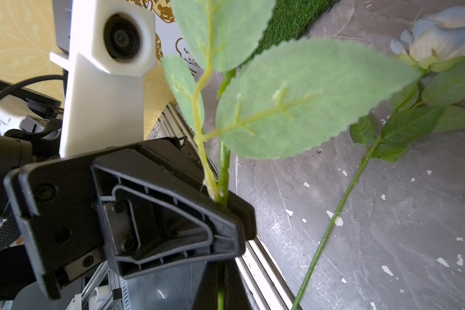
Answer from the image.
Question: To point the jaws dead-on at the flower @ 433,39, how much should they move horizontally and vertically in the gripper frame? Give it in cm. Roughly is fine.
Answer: Right by 25 centimetres, up by 10 centimetres.

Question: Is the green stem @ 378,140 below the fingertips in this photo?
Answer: No.

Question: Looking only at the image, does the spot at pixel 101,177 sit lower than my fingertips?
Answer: No.

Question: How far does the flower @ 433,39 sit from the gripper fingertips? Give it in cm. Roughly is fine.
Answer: About 33 centimetres.

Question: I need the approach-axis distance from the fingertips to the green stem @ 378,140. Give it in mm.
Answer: About 195 millimetres.

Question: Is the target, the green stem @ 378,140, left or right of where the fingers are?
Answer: Right.

